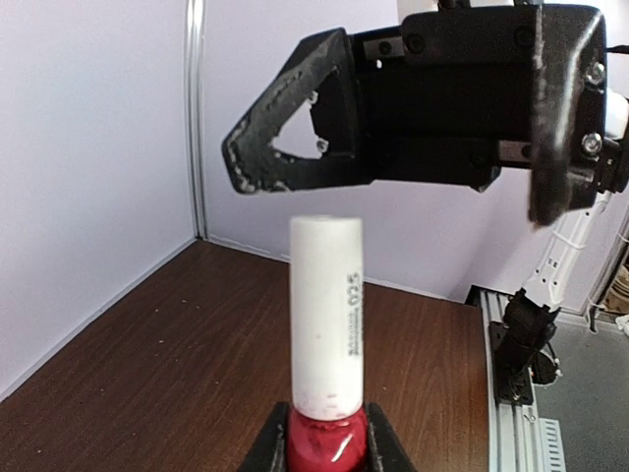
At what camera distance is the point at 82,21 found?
0.371m

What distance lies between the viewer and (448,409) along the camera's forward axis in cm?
43.0

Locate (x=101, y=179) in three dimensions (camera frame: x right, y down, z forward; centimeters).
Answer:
(-41.9, -12.6, 52.3)

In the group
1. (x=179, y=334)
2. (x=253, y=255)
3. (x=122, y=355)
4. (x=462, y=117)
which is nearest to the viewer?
(x=462, y=117)

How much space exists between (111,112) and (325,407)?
2.168ft

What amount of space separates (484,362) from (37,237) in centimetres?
79.5

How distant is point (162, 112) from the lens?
25.07 inches

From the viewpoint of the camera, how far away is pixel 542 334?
1.355 ft

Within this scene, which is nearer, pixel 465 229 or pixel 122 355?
pixel 122 355

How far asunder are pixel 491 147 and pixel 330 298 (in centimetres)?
9.1

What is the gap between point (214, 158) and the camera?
77.0 cm

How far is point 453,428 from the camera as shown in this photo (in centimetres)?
40.0

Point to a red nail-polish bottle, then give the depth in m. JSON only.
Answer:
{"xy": [327, 444], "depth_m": 0.065}

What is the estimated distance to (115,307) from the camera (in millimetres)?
564

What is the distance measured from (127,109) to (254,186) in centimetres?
64.1

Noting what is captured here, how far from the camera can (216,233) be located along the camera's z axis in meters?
0.859

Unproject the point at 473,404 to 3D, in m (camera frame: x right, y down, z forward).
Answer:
(0.231, 0.244, 0.435)

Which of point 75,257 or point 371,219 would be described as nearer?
point 75,257
